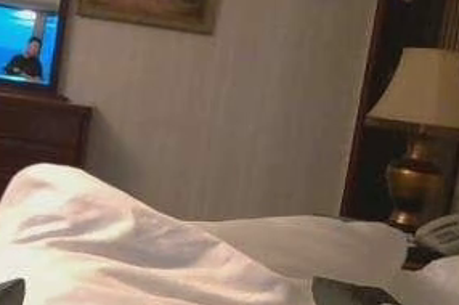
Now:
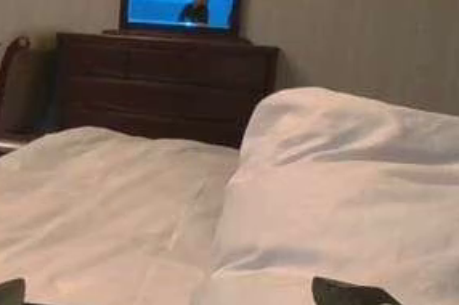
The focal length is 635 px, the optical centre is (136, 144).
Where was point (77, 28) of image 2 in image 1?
out of view
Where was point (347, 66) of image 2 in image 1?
[158, 129]
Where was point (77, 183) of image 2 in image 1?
out of view
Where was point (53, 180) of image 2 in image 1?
out of view
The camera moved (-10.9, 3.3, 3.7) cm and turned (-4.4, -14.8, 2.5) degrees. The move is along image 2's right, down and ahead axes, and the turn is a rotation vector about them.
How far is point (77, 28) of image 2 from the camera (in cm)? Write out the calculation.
Same point in image 1: out of view, so can't triangulate
Depth by eye ~ 382.6 cm
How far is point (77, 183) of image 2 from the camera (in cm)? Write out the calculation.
Same point in image 1: out of view, so can't triangulate
Depth by eye ~ 131.0 cm
